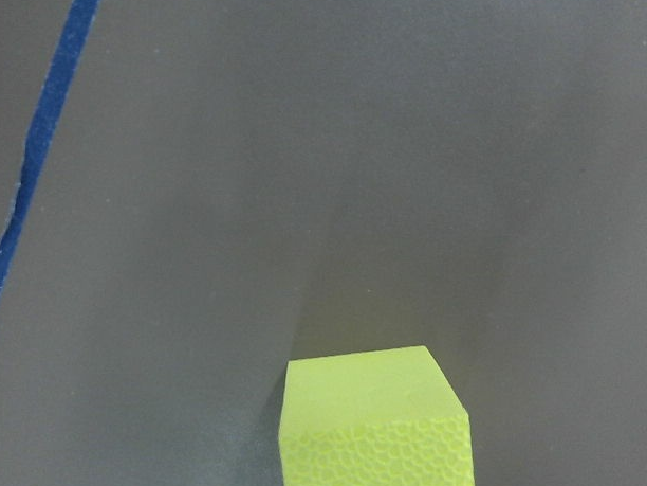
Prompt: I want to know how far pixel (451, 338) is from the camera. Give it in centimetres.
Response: 21.3 cm from the camera.

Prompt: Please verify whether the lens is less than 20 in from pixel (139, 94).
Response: Yes

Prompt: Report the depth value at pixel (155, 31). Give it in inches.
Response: About 7.6 in from the camera.

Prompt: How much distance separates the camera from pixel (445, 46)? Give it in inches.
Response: About 7.8 in.

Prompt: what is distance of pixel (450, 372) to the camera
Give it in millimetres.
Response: Around 215 mm.

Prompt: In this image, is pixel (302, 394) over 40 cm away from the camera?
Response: No

